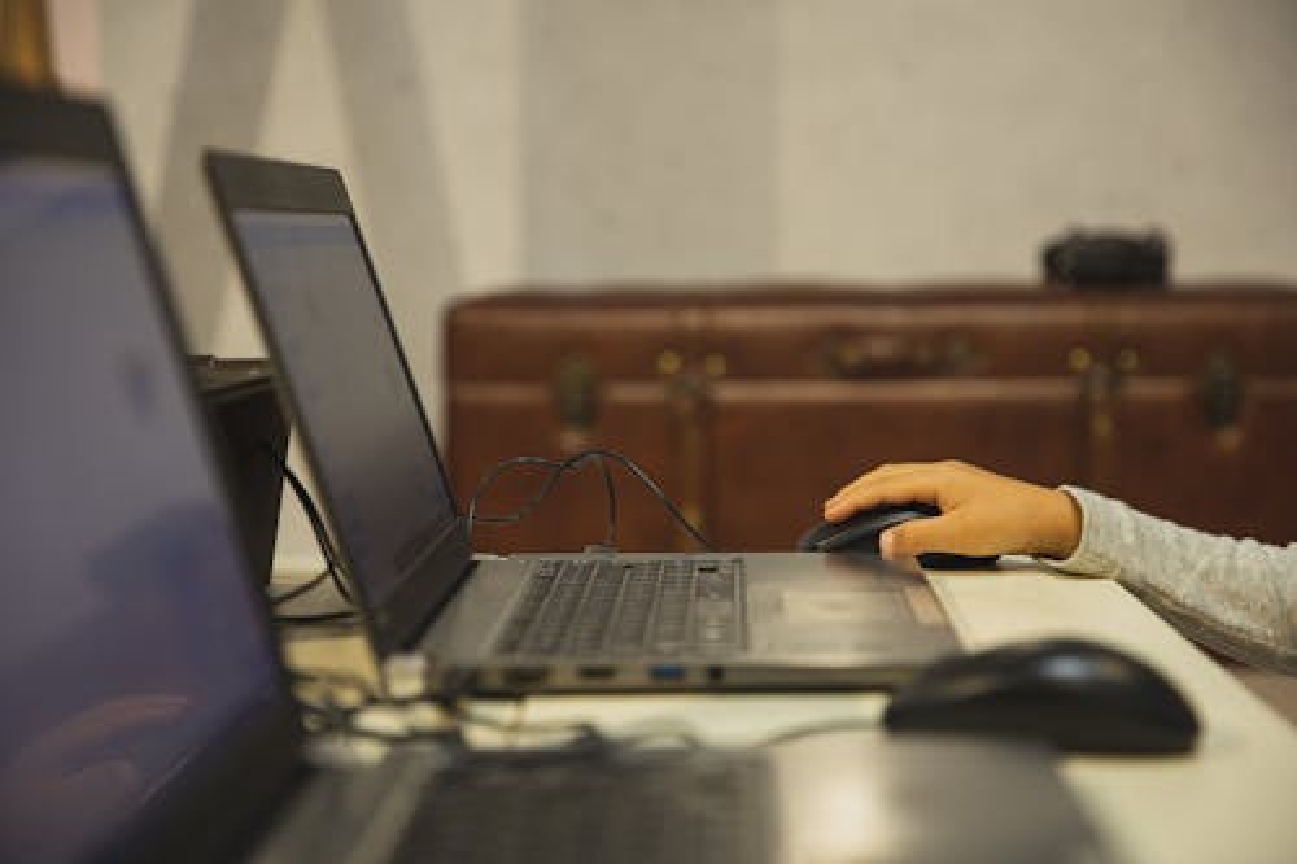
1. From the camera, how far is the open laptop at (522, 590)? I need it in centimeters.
110.8cm.
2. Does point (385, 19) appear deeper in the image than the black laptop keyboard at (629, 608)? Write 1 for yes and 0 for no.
1
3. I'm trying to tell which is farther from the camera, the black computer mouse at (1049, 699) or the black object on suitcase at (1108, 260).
The black object on suitcase.
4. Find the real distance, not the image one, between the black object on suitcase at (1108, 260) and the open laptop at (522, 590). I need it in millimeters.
1057mm.
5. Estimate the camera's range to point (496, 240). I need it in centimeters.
235.5cm.
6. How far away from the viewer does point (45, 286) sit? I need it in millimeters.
770mm.
